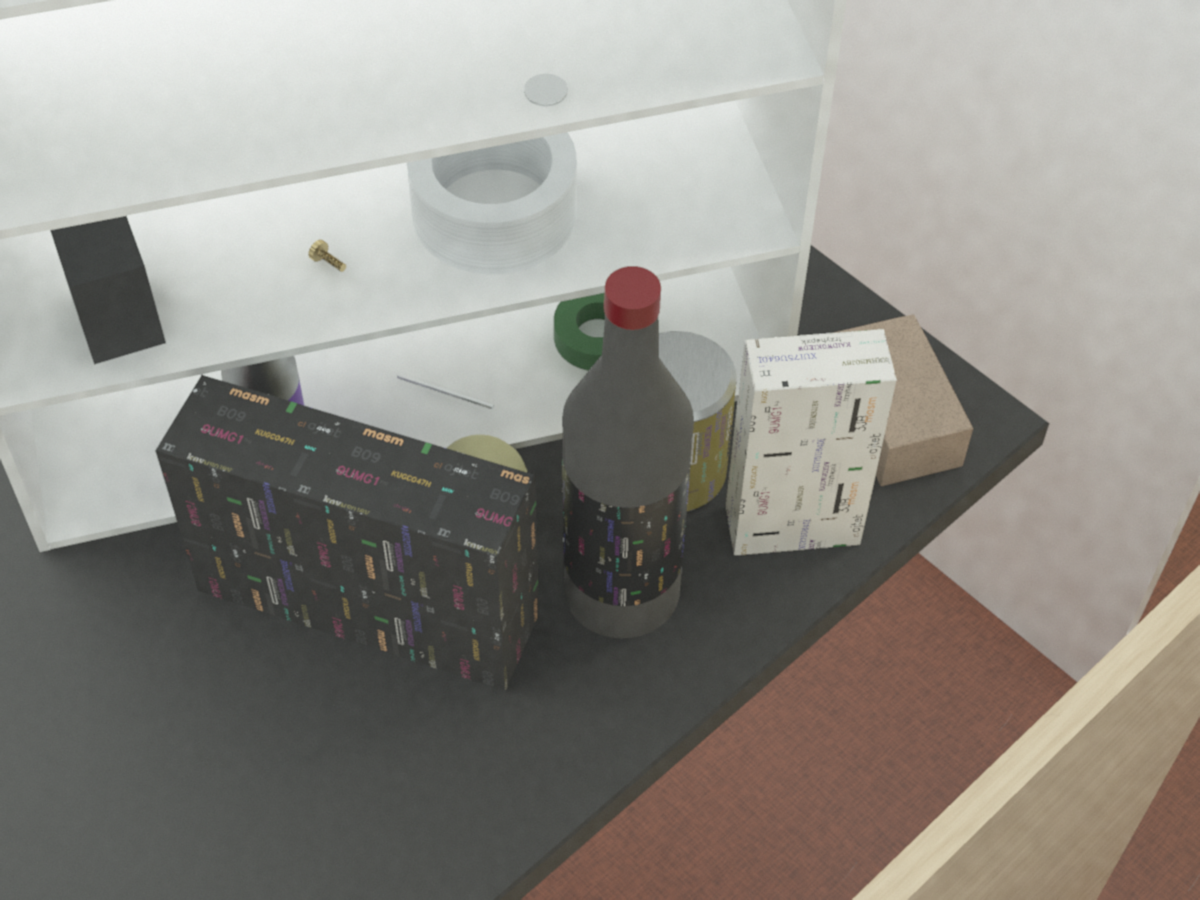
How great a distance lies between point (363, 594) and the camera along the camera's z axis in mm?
1168

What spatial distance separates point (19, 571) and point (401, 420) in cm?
27.2

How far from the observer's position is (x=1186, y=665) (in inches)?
47.76

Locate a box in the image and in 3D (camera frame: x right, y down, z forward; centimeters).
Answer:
(355, 529), at (-14.2, 4.6, 110.8)

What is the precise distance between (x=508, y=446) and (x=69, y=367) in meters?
0.282

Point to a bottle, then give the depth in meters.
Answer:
[626, 471], 1.076 meters

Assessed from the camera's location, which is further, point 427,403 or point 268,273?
point 427,403

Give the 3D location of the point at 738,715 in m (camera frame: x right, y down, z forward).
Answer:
(0.152, 0.291, 2.090)

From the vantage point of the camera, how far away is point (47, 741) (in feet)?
3.872

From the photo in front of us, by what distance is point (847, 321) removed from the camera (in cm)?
138.4

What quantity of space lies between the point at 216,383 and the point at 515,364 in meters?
0.266

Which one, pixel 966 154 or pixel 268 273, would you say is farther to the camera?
pixel 966 154

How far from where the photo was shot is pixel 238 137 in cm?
106.8

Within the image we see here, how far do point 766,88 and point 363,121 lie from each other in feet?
0.759

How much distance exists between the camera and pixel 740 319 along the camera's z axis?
1.375m

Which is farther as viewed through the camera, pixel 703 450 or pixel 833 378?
pixel 703 450

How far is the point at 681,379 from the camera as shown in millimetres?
1212

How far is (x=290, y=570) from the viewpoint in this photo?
1176 millimetres

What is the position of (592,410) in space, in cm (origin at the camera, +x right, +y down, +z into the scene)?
(-0.4, -2.2, 106.7)
